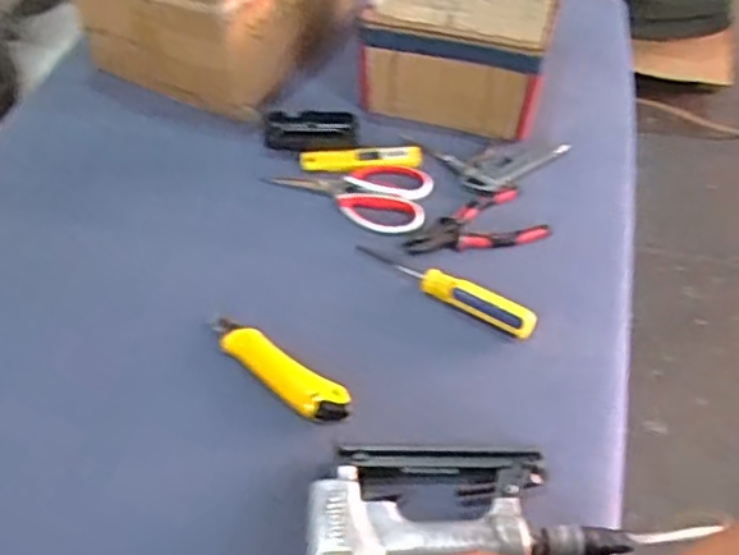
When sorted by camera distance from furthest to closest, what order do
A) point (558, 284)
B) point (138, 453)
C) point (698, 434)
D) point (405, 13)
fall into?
point (698, 434)
point (405, 13)
point (558, 284)
point (138, 453)

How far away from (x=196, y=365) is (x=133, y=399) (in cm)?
6.4

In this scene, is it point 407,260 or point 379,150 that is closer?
point 407,260

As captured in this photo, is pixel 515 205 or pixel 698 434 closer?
pixel 515 205

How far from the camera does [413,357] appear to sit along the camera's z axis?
68.8 centimetres

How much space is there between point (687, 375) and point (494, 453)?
3.542 ft

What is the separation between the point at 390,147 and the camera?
87.0cm

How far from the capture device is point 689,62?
2153mm

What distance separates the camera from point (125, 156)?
83.3cm

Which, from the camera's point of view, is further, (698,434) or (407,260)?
(698,434)

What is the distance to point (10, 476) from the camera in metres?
0.644

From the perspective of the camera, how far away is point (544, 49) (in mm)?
820

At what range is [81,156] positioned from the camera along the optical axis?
838 millimetres

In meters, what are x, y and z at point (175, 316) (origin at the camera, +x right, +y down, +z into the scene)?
(-0.188, 0.038, 0.715)

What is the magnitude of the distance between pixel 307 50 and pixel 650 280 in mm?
1123

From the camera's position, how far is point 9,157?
2.852 ft

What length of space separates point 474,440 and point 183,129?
0.496 metres

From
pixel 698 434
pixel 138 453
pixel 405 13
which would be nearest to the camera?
pixel 138 453

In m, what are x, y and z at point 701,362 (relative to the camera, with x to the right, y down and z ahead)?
(0.707, 0.181, 1.567)

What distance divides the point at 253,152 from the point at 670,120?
5.098 ft

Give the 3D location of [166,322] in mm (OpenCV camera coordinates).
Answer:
(-196, 44, 713)

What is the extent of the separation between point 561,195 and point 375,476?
0.395 meters

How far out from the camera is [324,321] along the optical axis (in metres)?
0.711
